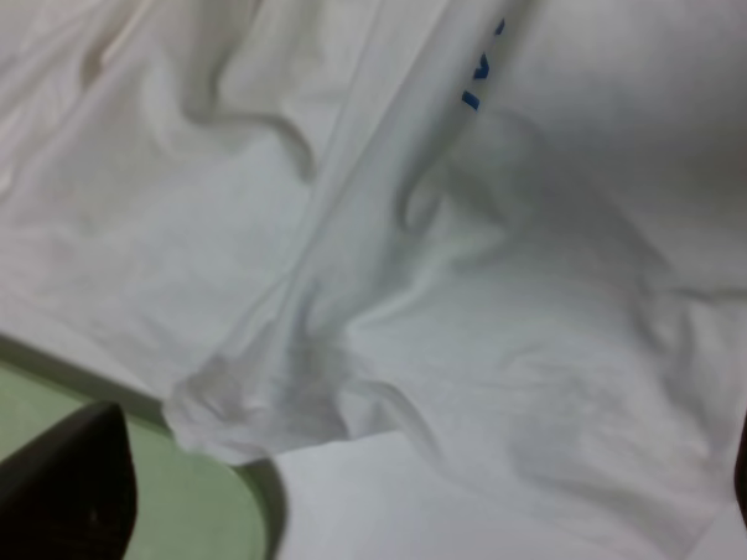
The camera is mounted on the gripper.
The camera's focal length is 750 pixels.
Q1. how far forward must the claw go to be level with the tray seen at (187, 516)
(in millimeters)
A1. 142 mm

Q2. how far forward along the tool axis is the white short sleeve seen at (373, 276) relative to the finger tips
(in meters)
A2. 0.147 m

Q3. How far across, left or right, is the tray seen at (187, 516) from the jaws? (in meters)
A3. Left 0.090 m

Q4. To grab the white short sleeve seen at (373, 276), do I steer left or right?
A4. Left

